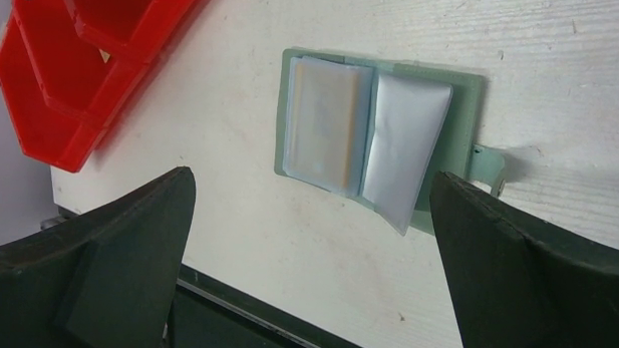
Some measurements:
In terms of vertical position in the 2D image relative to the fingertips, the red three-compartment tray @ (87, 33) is further up.
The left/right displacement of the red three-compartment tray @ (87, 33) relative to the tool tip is 0.213 metres left.
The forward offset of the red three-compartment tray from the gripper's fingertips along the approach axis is 0.243 metres.
